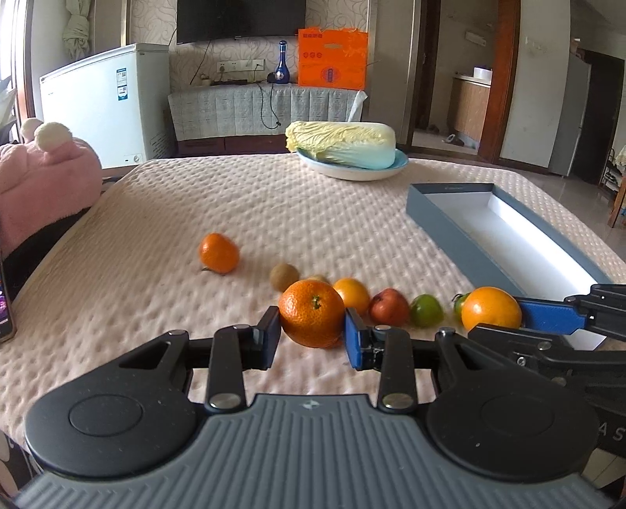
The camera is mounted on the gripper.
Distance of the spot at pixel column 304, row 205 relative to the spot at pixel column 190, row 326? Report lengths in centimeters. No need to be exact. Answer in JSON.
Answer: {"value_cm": 23}
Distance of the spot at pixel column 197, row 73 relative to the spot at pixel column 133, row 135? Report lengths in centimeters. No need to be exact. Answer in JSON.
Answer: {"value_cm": 74}
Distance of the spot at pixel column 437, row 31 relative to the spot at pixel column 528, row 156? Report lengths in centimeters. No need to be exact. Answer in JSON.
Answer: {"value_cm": 180}
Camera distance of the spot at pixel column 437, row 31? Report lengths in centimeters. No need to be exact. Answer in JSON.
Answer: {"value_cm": 253}
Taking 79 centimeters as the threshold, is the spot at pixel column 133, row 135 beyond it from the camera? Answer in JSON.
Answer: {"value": true}
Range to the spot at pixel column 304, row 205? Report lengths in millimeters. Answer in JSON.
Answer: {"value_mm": 394}
